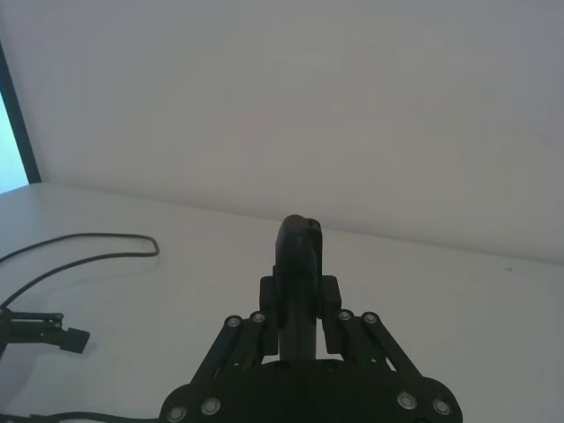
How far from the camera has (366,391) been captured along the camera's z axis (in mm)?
102

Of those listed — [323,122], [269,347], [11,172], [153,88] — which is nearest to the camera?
[269,347]

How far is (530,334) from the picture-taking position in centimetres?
36.6

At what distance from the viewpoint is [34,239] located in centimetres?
50.9

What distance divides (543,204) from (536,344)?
203 mm

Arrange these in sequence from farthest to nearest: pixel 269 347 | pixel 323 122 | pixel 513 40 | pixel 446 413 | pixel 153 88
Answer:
pixel 153 88
pixel 323 122
pixel 513 40
pixel 269 347
pixel 446 413

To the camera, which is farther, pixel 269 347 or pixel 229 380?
pixel 269 347

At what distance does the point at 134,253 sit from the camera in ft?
1.56

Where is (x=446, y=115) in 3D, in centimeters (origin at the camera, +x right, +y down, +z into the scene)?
(21.6, -12.7, 46.0)

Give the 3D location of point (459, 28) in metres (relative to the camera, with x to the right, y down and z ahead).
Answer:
(0.212, -0.219, 0.415)

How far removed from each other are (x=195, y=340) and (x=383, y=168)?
347 millimetres

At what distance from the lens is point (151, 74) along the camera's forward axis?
22.19 inches

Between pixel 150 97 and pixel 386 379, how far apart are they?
0.59 metres

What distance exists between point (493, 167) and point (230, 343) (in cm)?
46.4

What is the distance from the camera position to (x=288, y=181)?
0.57 m

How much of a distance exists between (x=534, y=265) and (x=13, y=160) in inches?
37.44

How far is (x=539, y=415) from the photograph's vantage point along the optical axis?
287 mm

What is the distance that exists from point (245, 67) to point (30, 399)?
45.5 cm

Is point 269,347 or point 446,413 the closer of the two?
point 446,413

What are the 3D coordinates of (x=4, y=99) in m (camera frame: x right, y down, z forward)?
(-0.524, -0.211, 0.664)

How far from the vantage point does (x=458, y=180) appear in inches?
19.31

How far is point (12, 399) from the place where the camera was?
286mm

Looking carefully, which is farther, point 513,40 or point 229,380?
point 513,40
